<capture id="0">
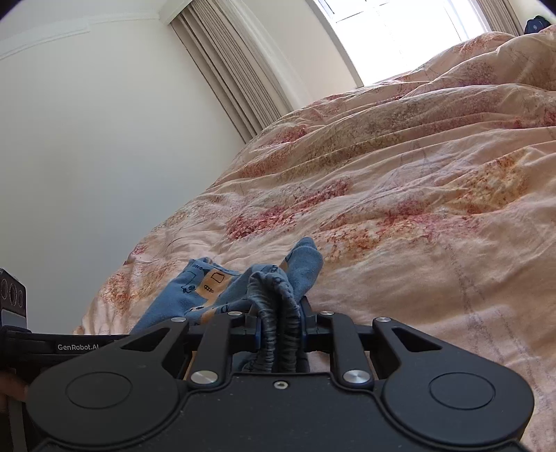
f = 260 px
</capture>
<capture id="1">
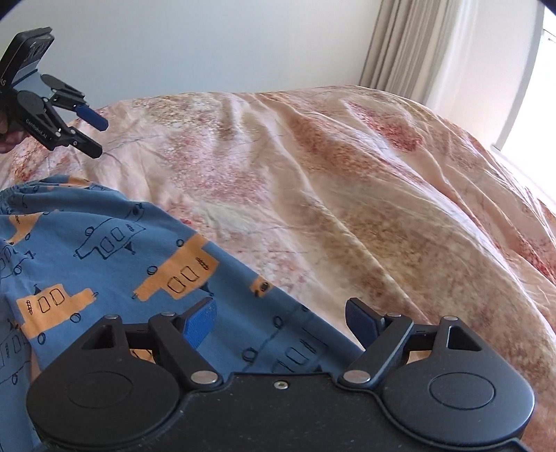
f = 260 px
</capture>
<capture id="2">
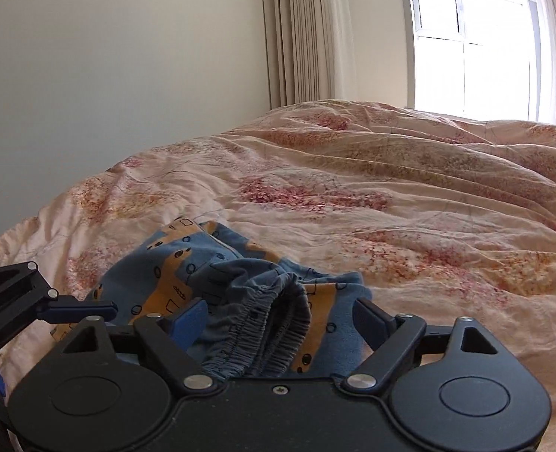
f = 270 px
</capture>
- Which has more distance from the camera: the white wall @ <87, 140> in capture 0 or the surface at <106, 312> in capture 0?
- It's the white wall @ <87, 140> in capture 0.
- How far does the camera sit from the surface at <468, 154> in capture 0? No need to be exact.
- Estimated at 25 cm.
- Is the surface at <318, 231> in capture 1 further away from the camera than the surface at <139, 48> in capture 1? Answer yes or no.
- No
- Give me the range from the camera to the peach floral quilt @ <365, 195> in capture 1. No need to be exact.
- Roughly 31 cm from the viewpoint.
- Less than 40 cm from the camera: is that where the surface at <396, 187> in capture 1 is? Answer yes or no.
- Yes
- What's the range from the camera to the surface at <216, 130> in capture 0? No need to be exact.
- About 230 cm from the camera.
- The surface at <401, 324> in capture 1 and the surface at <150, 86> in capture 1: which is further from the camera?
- The surface at <150, 86> in capture 1 is deeper.
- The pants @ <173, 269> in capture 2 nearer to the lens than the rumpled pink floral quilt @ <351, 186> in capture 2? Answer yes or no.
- Yes
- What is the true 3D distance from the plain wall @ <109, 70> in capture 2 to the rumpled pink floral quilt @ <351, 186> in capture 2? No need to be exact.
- Just about 151 cm.
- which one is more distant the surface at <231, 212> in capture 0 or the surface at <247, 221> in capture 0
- The surface at <231, 212> in capture 0 is further away.
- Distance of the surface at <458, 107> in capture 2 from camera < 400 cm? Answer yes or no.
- Yes
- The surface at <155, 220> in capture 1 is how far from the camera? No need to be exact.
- 23 cm, roughly.
